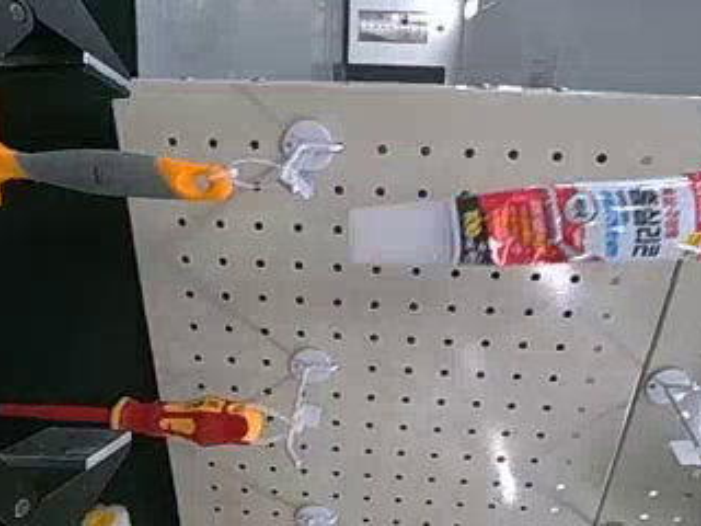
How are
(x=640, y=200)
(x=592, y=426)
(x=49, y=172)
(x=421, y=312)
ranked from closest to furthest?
1. (x=640, y=200)
2. (x=49, y=172)
3. (x=421, y=312)
4. (x=592, y=426)

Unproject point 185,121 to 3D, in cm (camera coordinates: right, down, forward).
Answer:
(-11.2, -9.6, 32.3)

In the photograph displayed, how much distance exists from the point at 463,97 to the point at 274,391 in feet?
0.89

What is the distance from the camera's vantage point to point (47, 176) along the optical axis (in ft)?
0.84

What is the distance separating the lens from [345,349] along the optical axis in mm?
380

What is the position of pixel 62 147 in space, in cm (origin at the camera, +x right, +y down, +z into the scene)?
(-21.7, -8.7, 35.9)

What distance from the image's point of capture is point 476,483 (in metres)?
0.42

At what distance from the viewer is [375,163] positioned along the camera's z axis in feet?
1.06

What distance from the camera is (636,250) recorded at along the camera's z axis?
0.23 metres

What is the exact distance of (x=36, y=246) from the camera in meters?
0.39

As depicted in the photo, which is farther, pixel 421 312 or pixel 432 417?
pixel 432 417

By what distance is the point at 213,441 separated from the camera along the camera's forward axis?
31.3 cm

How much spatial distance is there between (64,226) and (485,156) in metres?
0.33

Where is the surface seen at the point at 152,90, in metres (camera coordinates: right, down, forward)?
(-0.132, -0.114, 0.318)

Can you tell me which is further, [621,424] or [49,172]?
[621,424]

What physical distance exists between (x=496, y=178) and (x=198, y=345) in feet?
0.87

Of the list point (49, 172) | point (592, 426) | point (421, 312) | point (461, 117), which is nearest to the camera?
point (49, 172)

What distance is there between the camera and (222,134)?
324mm

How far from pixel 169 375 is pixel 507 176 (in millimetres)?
313

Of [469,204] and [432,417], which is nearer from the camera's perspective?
[469,204]

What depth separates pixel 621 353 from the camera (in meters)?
0.36

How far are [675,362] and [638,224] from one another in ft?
0.66

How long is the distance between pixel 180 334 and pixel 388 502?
0.25 metres
